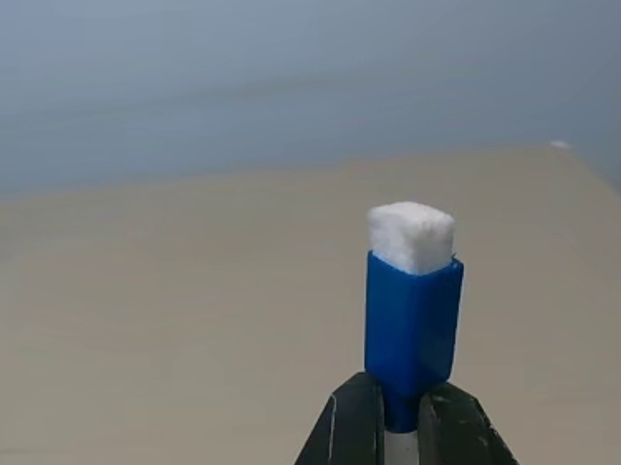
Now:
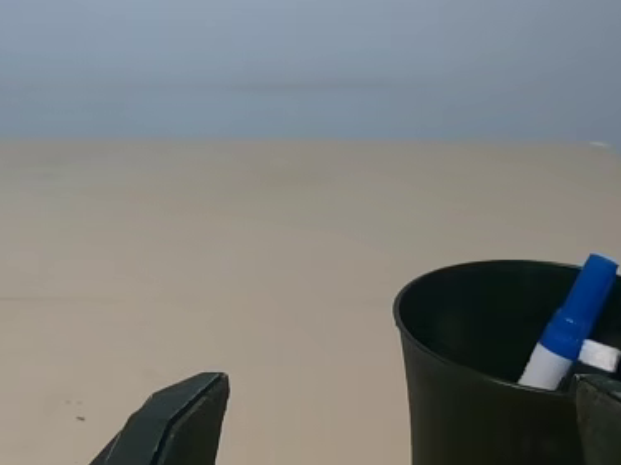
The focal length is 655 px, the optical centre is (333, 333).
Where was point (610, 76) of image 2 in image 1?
[570, 51]
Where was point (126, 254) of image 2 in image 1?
[79, 372]
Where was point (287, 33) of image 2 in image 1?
[233, 43]
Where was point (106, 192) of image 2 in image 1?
[59, 277]
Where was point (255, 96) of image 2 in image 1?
[209, 110]
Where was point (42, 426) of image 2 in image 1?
out of view
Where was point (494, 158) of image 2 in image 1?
[451, 178]
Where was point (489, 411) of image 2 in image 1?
out of view
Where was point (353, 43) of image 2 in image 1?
[302, 46]
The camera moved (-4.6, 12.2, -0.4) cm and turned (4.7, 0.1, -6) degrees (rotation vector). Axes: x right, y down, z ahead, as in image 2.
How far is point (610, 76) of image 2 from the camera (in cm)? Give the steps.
In image 1: (570, 51)
Lens distortion: small
Corrected for the turn = (570, 51) rotated by (-4.7, -0.1, 6) degrees = (586, 138)
Disparity in y = 138 − 76 = 62 px
Pixels from centre = 138 − 333 = -195 px
Depth = (focal length × move down − pixels from centre × move ahead) / disparity = (655 × 12.2 − (-195) × (-0.4)) / 62 = (7991 − 78) / 62 = 7913 / 62 = 127.6 cm
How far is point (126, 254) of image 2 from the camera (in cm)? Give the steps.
In image 1: (79, 372)
Lens distortion: small
Corrected for the turn = (79, 372) rotated by (-4.7, -0.1, 6) degrees = (70, 399)
Disparity in y = 399 − 254 = 145 px
Pixels from centre = 399 − 333 = 66 px
Depth = (focal length × move down − pixels from centre × move ahead) / disparity = (655 × 12.2 − 66 × (-0.4)) / 145 = (7991 − (-26.4)) / 145 = 8017.4 / 145 = 55.3 cm
